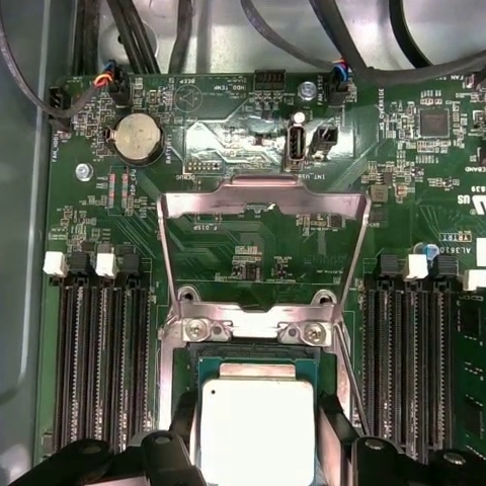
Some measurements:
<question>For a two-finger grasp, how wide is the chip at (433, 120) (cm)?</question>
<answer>1.2</answer>
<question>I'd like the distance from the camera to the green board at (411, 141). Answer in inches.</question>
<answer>6.4</answer>
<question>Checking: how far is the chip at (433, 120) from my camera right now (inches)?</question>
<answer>6.4</answer>
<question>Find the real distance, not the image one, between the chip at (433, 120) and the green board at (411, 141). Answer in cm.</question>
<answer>1.2</answer>
